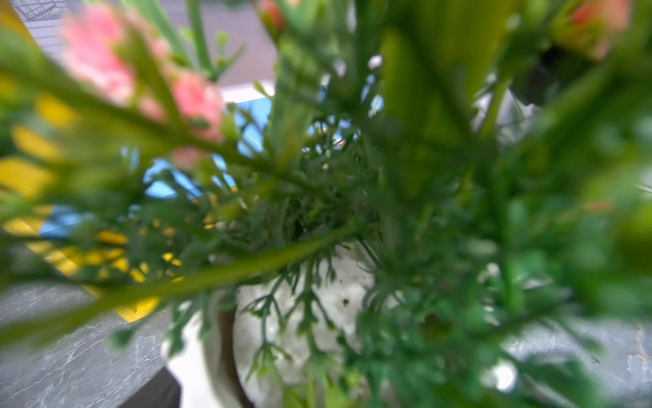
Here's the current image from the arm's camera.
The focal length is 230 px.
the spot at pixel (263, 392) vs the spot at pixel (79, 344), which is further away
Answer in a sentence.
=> Depth comparison of the spot at pixel (263, 392) and the spot at pixel (79, 344): the farther is the spot at pixel (79, 344).
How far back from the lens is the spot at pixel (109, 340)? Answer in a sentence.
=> From the look of it, the spot at pixel (109, 340) is 249mm from the camera.
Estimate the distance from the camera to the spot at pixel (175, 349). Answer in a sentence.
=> Looking through the camera, the spot at pixel (175, 349) is about 61mm away.
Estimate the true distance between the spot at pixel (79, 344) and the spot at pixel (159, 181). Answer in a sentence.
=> A string stretched from the spot at pixel (79, 344) to the spot at pixel (159, 181) would measure 347mm.
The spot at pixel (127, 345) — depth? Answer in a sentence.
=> The camera is separated from the spot at pixel (127, 345) by 244mm.
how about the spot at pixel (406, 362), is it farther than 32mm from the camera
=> yes
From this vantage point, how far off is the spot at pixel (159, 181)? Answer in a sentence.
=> The spot at pixel (159, 181) sits 54mm from the camera.
